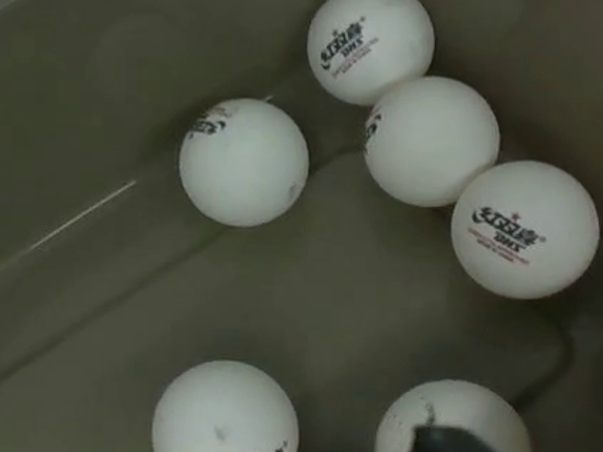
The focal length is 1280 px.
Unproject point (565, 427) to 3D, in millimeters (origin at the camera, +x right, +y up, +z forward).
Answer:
(71, -55, 369)

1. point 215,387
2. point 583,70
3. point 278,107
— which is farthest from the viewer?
point 278,107

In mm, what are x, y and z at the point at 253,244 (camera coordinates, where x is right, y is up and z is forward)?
(-15, -6, 401)

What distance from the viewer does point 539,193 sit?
364 mm

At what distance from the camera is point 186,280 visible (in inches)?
15.56

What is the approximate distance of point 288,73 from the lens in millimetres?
432

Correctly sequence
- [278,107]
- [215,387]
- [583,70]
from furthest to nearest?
[278,107] → [583,70] → [215,387]

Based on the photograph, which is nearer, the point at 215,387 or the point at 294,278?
the point at 215,387

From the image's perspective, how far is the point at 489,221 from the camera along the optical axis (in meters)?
0.363

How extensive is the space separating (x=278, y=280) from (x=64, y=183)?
0.073 m

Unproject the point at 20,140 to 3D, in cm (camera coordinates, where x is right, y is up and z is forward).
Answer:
(-8.2, 2.5, 37.3)

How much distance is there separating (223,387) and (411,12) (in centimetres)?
13.5

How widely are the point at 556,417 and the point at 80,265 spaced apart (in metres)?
0.146

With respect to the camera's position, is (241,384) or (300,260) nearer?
(241,384)

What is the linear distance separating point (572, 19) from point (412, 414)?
119 millimetres

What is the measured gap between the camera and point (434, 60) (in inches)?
16.80

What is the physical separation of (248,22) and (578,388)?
0.146 metres

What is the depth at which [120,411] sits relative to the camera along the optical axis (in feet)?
1.223

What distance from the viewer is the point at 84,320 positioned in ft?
1.274

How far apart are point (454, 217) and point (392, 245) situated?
29mm

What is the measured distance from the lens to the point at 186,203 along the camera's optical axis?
1.344 ft

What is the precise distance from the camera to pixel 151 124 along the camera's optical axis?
0.407 metres

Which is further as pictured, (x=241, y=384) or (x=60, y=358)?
(x=60, y=358)
